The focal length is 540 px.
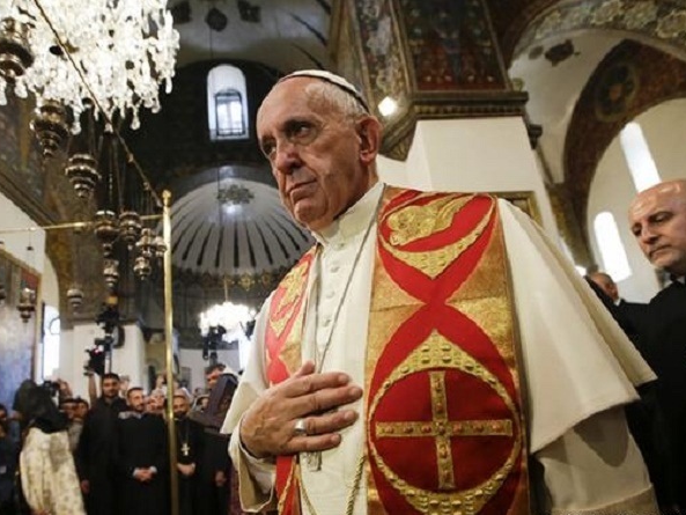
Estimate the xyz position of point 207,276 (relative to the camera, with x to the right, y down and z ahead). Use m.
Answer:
(-5.10, 0.69, 20.04)

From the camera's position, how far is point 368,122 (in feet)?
5.03

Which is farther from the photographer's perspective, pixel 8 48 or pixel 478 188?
pixel 478 188

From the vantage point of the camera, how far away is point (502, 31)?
733cm

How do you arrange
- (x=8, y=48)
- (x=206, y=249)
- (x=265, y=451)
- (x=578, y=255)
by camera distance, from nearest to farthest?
(x=265, y=451) < (x=8, y=48) < (x=578, y=255) < (x=206, y=249)

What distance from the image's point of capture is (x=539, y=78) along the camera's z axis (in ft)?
38.7

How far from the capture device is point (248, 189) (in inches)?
711

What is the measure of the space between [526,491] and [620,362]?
0.34 m

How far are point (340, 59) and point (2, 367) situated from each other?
7160mm

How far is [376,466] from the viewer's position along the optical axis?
111cm

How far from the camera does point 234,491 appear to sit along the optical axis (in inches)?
203

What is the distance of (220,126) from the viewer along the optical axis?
15.8 meters

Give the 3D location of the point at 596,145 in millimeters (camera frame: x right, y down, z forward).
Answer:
(5881, -2610, 12717)

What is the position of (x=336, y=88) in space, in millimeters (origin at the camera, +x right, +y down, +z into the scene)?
(-20, -474, 1505)

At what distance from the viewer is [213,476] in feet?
18.6

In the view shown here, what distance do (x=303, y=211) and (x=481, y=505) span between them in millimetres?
815

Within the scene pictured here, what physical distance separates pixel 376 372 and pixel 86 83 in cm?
405

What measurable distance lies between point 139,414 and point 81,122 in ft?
26.2

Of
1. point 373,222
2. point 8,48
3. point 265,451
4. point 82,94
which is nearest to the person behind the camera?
point 265,451

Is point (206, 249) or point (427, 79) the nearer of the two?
point (427, 79)

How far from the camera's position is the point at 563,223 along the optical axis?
13.1m

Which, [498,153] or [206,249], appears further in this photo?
[206,249]

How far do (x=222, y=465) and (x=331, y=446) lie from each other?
5.08 meters
